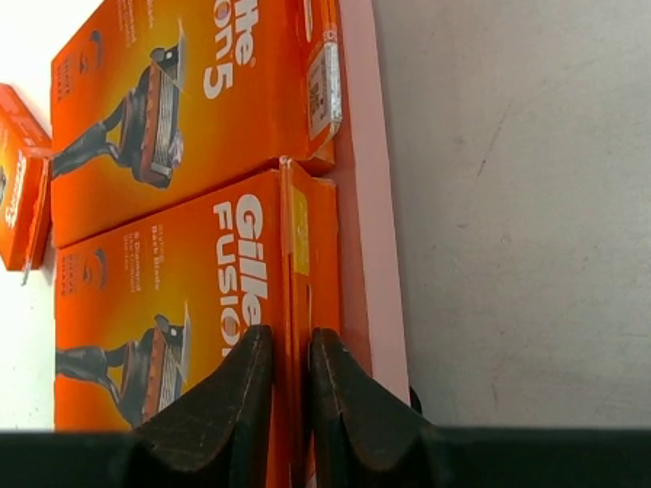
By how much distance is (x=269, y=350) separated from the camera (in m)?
0.133

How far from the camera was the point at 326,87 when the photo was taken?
0.145 metres

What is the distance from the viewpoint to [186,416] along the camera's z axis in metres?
0.084

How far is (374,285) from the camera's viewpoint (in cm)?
16.6

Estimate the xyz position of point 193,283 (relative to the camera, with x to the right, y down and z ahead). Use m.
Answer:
(-0.042, 0.013, 0.179)

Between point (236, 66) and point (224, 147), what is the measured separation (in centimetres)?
2.4

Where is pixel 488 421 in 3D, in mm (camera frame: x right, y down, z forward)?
(46, 51, 164)

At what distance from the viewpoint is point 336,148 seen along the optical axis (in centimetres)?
17.1

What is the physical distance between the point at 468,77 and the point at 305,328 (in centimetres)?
8.9

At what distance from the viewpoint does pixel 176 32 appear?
0.193 m

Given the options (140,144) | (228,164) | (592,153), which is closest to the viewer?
(592,153)

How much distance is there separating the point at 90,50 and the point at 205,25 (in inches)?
3.69

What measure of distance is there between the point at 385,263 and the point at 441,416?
0.164 ft

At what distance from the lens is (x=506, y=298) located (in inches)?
6.37

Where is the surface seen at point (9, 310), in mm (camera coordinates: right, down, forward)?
(-292, 61, 508)

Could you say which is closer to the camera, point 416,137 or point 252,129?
point 252,129

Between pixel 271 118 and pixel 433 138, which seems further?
pixel 433 138

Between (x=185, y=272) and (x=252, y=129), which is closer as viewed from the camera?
(x=252, y=129)

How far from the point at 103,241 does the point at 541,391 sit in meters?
0.172

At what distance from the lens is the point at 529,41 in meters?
0.160

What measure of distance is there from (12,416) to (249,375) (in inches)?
19.28

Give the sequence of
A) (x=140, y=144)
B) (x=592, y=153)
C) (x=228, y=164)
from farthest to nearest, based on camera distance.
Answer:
(x=140, y=144), (x=228, y=164), (x=592, y=153)

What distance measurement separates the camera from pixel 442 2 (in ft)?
0.593
